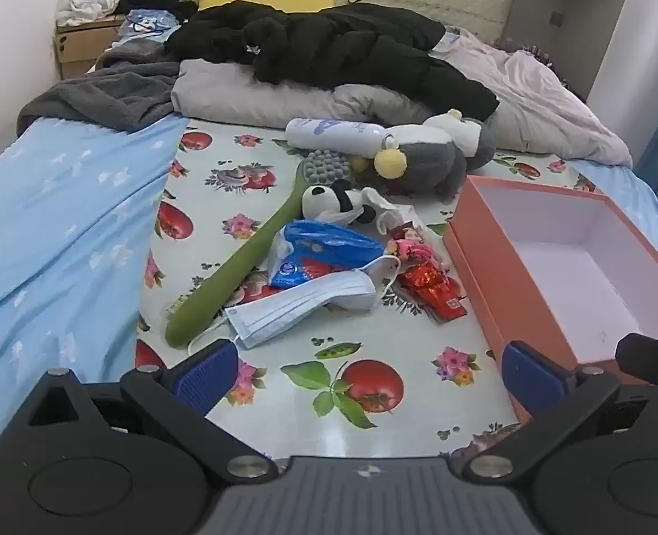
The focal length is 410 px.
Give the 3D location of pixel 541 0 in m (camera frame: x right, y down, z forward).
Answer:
(1.178, -1.530, 1.758)

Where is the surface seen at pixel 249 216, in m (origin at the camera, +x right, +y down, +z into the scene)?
(-0.123, -0.078, 0.625)

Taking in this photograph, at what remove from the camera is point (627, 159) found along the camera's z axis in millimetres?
1057

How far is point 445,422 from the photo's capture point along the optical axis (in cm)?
41.1

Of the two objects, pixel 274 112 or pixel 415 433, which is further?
pixel 274 112

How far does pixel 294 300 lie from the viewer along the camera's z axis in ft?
1.59

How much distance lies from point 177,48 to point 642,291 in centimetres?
123.3

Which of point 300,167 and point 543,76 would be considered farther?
point 543,76

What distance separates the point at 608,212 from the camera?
2.007ft

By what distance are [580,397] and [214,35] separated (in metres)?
1.12

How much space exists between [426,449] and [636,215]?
33.85 inches

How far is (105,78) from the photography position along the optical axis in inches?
33.57

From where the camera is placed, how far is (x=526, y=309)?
419 mm

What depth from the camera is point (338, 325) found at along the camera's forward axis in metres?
0.50

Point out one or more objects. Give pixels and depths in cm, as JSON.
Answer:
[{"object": "white bottle", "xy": [334, 131], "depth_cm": 69.1}, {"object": "long green massage stick", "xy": [239, 265], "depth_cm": 51.4}, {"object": "empty orange box", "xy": [487, 254], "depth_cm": 51.2}, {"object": "blue face mask", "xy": [299, 308], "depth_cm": 47.7}, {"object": "little doll", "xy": [416, 247], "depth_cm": 57.1}, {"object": "blue plastic bag", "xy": [323, 250], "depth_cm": 54.4}]

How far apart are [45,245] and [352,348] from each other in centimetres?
46.3

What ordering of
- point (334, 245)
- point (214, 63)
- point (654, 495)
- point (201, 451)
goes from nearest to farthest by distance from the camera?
point (654, 495) < point (201, 451) < point (334, 245) < point (214, 63)

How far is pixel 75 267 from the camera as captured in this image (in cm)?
48.1
